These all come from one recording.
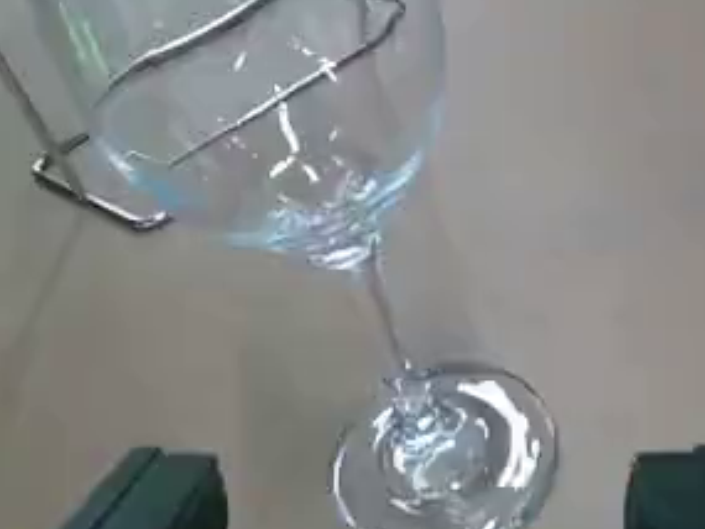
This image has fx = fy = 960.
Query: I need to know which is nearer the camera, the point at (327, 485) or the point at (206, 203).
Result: the point at (206, 203)
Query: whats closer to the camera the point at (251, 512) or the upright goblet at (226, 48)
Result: the upright goblet at (226, 48)
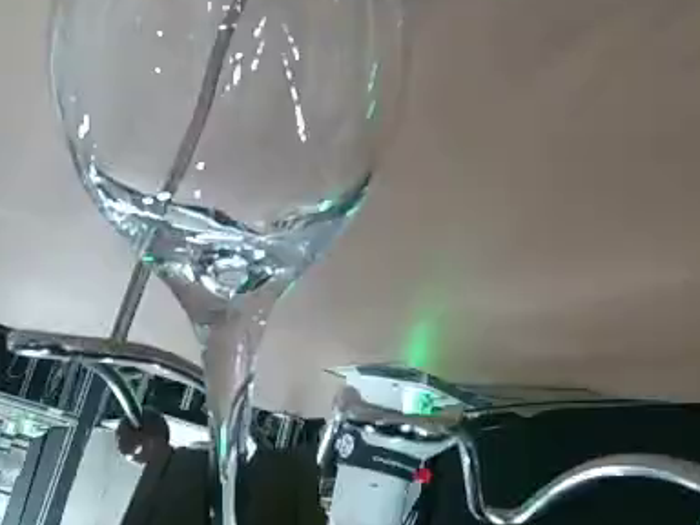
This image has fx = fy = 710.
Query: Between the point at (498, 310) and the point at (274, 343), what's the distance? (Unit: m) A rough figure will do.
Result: 0.45 m
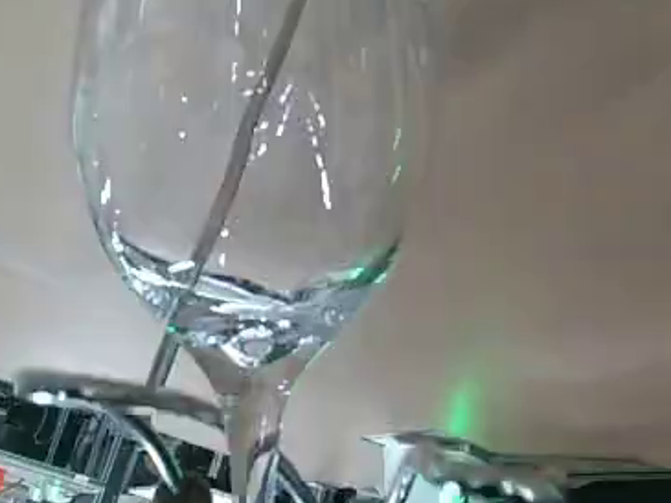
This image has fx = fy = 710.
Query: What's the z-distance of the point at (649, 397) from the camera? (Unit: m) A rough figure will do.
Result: 0.71 m
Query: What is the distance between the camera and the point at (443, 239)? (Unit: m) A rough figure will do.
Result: 0.53 m
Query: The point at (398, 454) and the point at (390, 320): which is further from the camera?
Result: the point at (398, 454)
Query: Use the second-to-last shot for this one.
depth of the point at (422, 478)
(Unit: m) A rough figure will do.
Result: 1.10 m
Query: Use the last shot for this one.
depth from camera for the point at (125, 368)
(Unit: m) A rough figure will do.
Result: 1.12 m
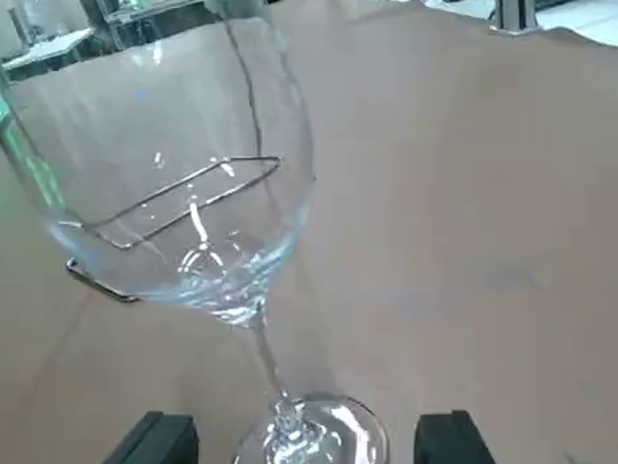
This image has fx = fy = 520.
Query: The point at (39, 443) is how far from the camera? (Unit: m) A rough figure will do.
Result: 0.27 m
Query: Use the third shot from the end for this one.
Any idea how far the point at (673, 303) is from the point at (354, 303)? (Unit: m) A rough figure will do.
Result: 0.34 m
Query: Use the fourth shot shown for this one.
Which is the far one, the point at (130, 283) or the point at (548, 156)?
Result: the point at (548, 156)
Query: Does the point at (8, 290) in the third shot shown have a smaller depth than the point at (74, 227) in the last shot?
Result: nope
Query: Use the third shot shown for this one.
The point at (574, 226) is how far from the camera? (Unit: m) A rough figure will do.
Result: 0.48 m
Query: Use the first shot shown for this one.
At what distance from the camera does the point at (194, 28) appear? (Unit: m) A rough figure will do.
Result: 0.17 m
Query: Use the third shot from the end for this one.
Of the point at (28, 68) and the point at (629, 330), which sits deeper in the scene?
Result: the point at (629, 330)
